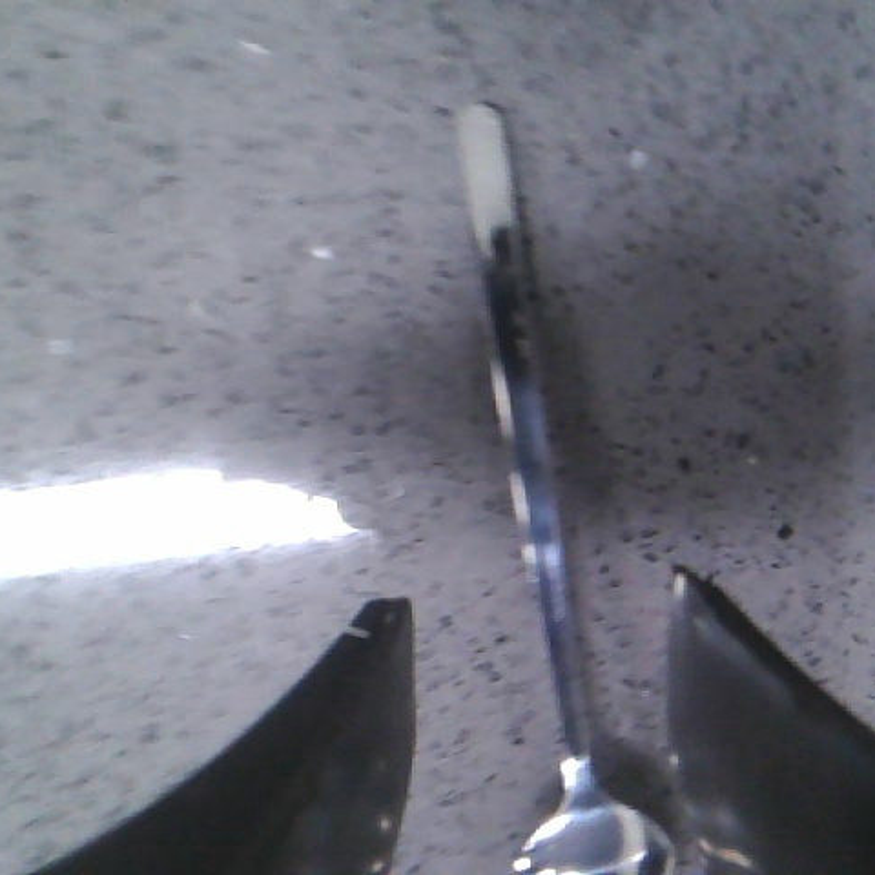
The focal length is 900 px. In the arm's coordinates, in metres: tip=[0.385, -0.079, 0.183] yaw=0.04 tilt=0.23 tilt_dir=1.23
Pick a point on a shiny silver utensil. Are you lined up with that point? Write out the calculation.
Shiny silver utensil: at (595, 837)
Spot straight below the gripper: (519, 523)
Offset right in the image ≈ 0.015 m
Offset up in the image ≈ -0.073 m
Image right, in the arm's axes = (cos(yaw), sin(yaw)) = (cos(0.04), sin(0.04)) = (0.999, 0.040)
Image up, in the arm's axes = (-sin(yaw), cos(yaw)) = (-0.040, 0.999)
Move = offset right × image right + offset up × image up = 0.015 × (0.999, 0.040) + (-0.073) × (-0.040, 0.999) = (0.018, -0.072) m
Goal = tip + move = (0.385, -0.079) + (0.018, -0.072) = (0.403, -0.151) m
Length of the move = √(0.018² + (-0.072)²) = 0.074 m
Lined up (within 0.02 m)? 0.074 ≥ 0.02, so no
